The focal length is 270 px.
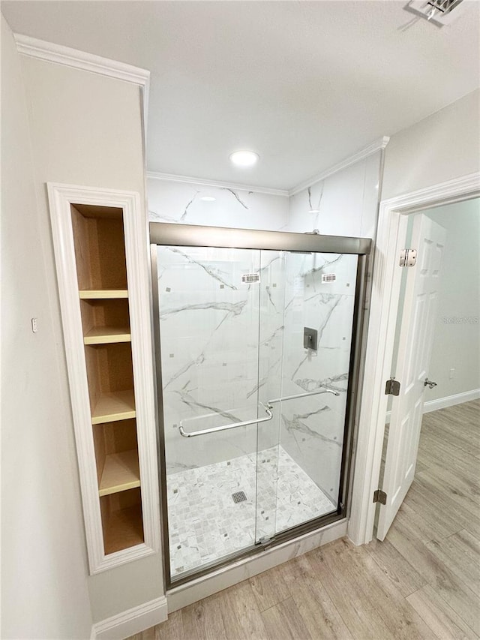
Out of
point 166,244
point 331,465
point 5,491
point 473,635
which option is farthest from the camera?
point 331,465

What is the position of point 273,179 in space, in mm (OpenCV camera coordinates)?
(252, -1058, 2047)

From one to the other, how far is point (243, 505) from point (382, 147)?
2385 mm

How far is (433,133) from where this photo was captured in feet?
3.97

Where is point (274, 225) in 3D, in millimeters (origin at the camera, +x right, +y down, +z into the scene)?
(307, -831, 2385)

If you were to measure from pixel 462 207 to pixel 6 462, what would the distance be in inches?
157

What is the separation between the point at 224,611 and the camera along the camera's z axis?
1.37 meters

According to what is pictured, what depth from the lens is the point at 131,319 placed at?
1.02m

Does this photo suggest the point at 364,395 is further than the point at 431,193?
Yes

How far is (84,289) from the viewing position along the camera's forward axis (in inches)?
41.1

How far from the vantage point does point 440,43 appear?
83cm

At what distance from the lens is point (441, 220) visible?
110 inches

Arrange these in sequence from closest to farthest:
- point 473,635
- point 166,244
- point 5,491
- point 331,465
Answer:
point 5,491 < point 166,244 < point 473,635 < point 331,465

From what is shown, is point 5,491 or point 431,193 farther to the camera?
point 431,193

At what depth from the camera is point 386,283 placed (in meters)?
1.46

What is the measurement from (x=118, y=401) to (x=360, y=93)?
1.61 m

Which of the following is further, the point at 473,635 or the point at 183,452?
the point at 183,452

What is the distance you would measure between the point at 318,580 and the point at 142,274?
1.88 m

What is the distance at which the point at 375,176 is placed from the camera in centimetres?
149

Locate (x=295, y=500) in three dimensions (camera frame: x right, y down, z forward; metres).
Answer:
(0.40, 1.31, 1.98)

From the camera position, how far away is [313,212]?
6.80 feet

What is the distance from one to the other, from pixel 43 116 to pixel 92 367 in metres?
0.90

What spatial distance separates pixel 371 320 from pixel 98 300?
1.44 meters
